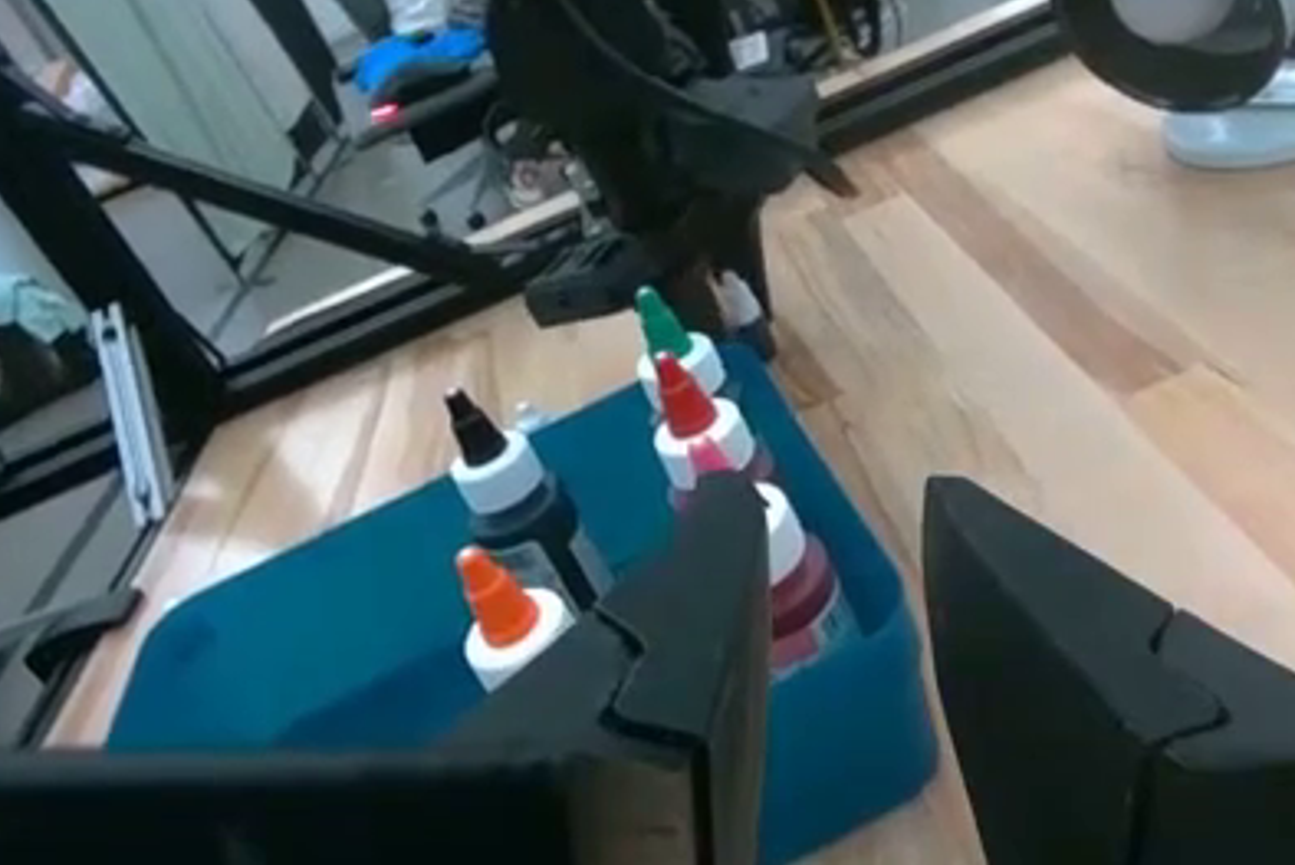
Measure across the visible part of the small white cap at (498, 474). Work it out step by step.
Actual size ~ 2.6 cm
Edge pixels: (461, 495), (533, 455)
Size in pixels = sqrt((533 - 461)**2 + (495 - 455)**2) = 82 px
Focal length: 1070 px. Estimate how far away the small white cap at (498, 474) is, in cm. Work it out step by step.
Distance from the camera = focal length * actual size / size in pixels = 1070 * 2.6 / 82 = 33.9 cm
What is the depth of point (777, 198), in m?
0.71
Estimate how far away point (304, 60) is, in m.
4.77
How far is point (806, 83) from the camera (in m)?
0.45
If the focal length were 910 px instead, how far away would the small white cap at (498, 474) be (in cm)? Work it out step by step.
Distance from the camera = focal length * actual size / size in pixels = 910 * 2.6 / 82 = 28.9 cm
